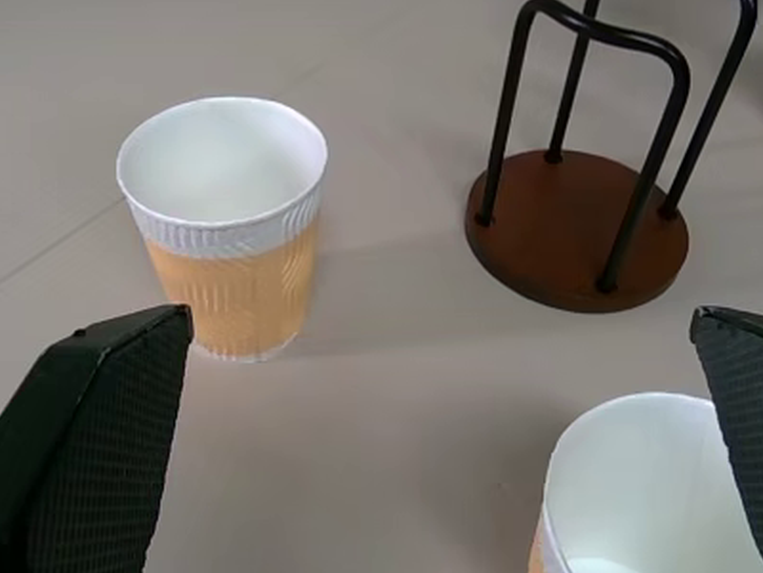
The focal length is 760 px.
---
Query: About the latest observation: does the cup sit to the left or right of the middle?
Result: left
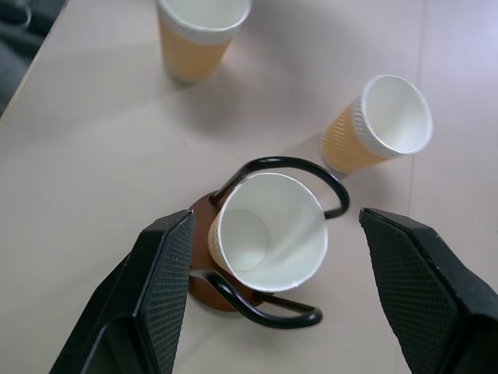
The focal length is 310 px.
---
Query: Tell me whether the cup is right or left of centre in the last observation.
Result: right
